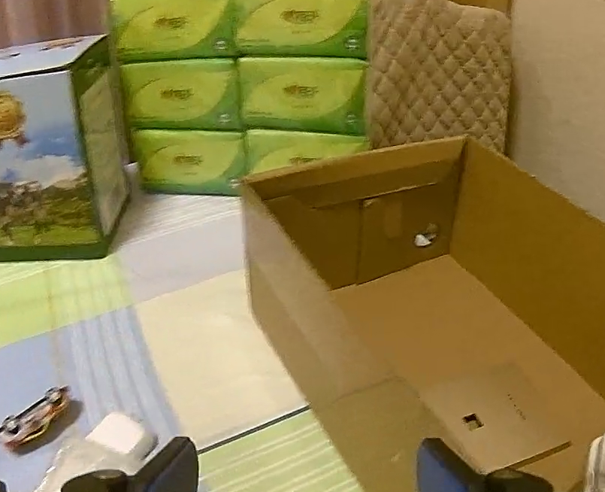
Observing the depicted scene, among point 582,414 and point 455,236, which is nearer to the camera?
point 582,414

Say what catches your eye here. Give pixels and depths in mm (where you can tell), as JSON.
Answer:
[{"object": "white charger", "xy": [122, 438]}, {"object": "small toy car", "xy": [33, 424], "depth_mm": 342}, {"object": "open cardboard box", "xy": [294, 287], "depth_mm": 342}, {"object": "milk carton box", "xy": [1, 159], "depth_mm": 468}, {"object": "flat beige packet", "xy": [501, 415], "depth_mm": 366}]

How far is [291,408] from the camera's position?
15.38 inches

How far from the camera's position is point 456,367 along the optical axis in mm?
419

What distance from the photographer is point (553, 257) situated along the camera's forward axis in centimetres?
41.1

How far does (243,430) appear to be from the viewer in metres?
0.373

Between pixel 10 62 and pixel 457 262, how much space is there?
47.2cm

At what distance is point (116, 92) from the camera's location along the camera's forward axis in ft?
1.860

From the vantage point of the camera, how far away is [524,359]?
42.3cm

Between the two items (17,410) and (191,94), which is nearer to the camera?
(17,410)

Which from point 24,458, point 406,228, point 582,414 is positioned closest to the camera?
point 24,458

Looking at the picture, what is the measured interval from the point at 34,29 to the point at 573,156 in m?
1.247

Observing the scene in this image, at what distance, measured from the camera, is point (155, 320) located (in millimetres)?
466

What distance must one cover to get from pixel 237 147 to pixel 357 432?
37.3 cm

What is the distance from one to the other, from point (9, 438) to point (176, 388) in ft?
0.434

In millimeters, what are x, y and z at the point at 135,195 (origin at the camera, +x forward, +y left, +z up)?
(646, 198, 63)

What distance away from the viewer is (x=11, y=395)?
391 mm

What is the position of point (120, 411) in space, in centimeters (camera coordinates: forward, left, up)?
(38.4, 13.5, -11.9)
